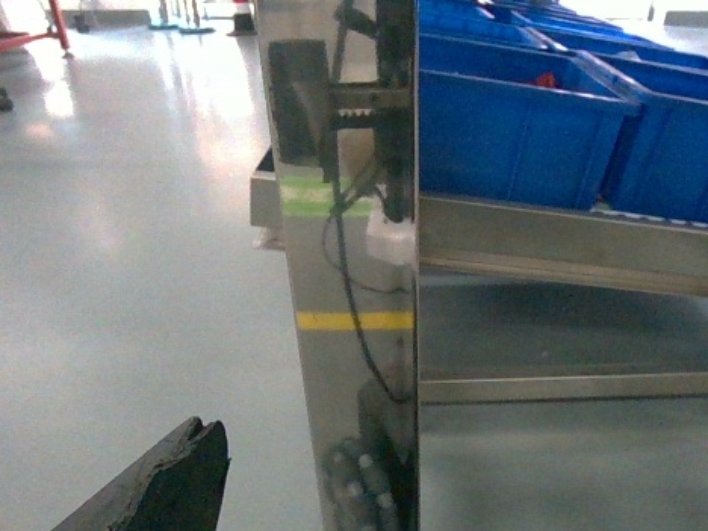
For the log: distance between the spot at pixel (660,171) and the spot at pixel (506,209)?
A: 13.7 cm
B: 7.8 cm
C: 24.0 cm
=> C
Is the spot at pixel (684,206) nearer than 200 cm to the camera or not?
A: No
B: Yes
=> B
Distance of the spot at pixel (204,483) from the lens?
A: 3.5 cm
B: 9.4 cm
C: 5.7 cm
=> B
